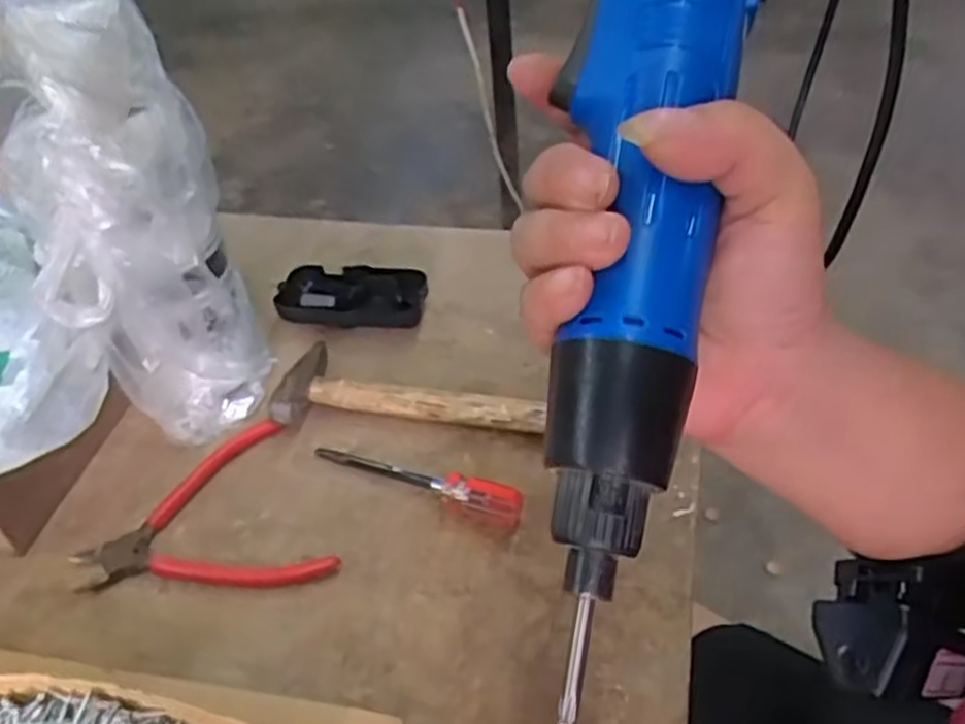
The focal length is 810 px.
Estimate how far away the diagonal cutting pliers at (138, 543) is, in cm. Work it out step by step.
Opposite edges: (71, 560), (340, 560)
Actual span parallel to the image plane ≈ 15.8 cm
Span in the image = 340 - 71 = 269 px
Depth = focal length · actual span / span in the image = 810 · 15.8 / 269 = 47.6 cm
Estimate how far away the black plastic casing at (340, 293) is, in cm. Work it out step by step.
Opposite edges: (274, 297), (426, 297)
Actual span parallel to the image plane ≈ 11.4 cm
Span in the image = 426 - 274 = 152 px
Depth = focal length · actual span / span in the image = 810 · 11.4 / 152 = 60.8 cm
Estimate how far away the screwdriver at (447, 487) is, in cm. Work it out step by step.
Opposite edges: (319, 447), (520, 517)
Actual span parallel to the image plane ≈ 12.8 cm
Span in the image = √((520 - 319)² + (517 - 447)²) = 213 px
Depth = focal length · actual span / span in the image = 810 · 12.8 / 213 = 48.7 cm
